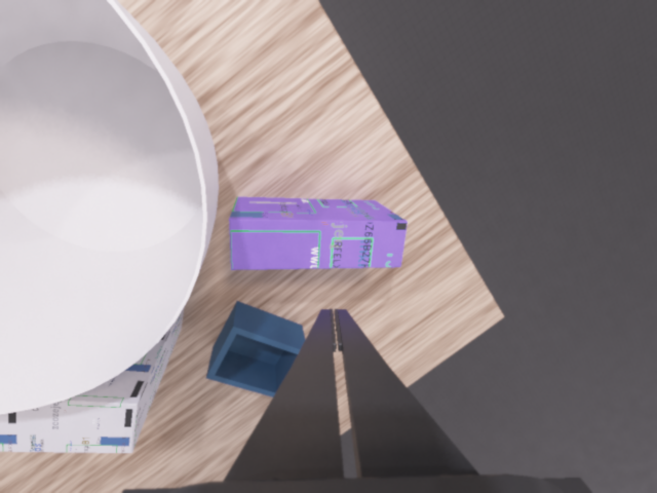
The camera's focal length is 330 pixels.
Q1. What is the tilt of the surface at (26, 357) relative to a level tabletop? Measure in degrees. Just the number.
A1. 88

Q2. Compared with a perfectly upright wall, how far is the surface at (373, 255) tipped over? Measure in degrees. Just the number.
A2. 90

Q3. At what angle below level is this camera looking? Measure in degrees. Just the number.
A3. 67

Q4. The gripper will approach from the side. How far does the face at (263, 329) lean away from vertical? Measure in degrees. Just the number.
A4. 0

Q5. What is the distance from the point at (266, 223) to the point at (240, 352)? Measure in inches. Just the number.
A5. 7.1

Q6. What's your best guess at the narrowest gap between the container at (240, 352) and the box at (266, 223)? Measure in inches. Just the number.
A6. 2.7

